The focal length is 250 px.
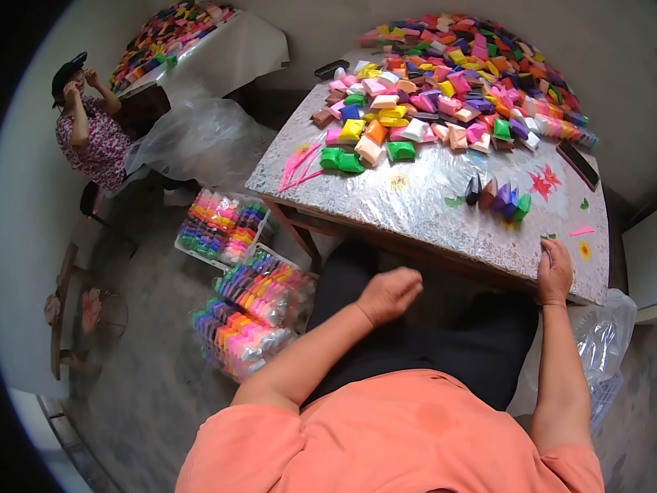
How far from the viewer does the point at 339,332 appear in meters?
0.39

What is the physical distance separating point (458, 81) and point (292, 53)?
3.252 feet

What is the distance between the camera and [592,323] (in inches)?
17.31

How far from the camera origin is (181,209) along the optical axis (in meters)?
1.35

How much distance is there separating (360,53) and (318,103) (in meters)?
0.34

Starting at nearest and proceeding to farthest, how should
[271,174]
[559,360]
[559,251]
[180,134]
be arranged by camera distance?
[559,360] → [559,251] → [271,174] → [180,134]

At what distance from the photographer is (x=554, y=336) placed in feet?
0.90

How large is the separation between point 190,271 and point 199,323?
0.65m

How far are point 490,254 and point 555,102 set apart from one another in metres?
0.74

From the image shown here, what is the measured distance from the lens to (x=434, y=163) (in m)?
0.50

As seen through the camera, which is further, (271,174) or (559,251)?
(271,174)

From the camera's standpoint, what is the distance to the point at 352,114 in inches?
21.59

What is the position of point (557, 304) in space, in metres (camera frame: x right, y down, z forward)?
(0.424, 0.111, 0.319)

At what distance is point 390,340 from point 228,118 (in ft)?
3.72

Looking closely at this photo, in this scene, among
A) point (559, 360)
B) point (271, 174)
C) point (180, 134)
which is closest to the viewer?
point (559, 360)

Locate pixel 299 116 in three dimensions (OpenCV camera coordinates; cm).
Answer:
(-9.2, -36.1, 63.8)

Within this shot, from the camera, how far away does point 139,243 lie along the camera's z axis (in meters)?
1.30

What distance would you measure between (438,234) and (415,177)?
135 mm

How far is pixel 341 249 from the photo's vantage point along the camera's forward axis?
65.9 centimetres

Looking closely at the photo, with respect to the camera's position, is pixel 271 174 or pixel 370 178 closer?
pixel 370 178

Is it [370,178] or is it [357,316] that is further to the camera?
[370,178]

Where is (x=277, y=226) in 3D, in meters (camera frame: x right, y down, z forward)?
(-0.246, -0.097, 1.202)

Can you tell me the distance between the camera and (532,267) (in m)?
0.39
